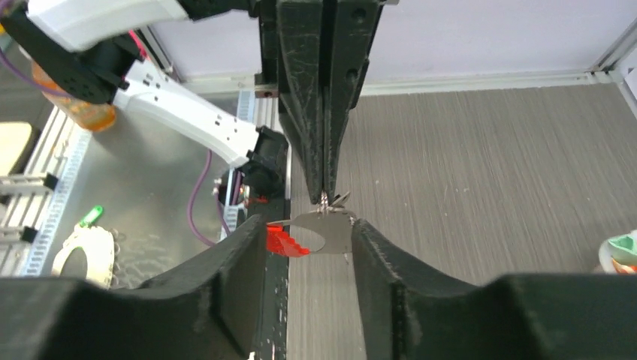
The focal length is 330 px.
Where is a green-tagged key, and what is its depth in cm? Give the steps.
Location: (92, 217)
Endpoints: (82, 226), (101, 207)
Apparent size = √((101 - 82)² + (226 - 207)²) = 27 px
Physical size ≈ 5.0 cm
Distance from the camera = focal length × physical size / apparent size = 330 × 5.0 / 27 = 61.1 cm
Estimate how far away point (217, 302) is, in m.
0.075
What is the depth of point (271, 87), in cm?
23.3
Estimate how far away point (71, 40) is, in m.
0.341
